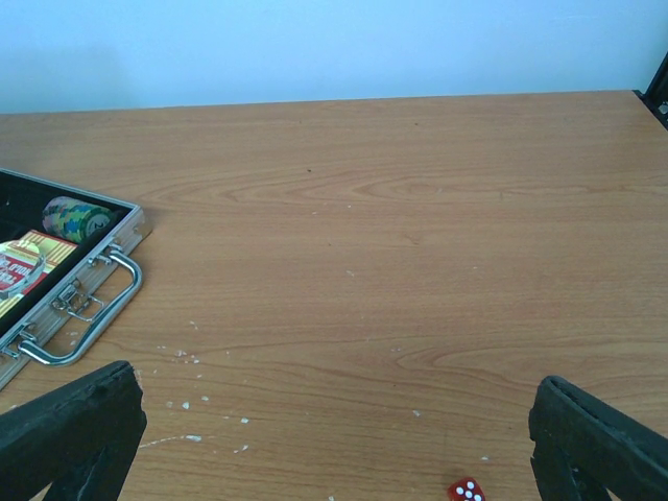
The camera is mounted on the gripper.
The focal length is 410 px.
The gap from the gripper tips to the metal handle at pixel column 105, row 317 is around 30.5 cm.
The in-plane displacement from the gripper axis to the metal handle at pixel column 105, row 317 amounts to 19.2 cm to the left and 13.2 cm down.
